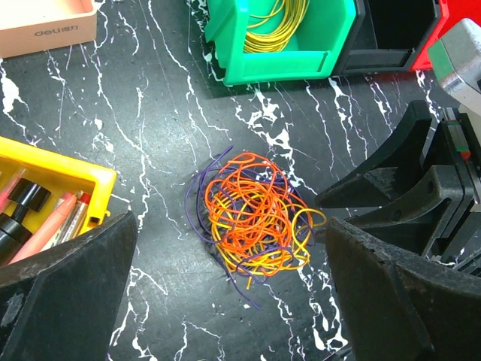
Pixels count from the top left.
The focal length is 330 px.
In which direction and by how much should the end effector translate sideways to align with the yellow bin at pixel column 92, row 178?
Estimate: 8.5 cm to the left.
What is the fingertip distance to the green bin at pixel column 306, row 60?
It measures 22.7 cm.
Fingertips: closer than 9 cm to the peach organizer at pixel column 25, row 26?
nope
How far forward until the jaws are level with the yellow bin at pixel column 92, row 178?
Close to 4.9 cm.
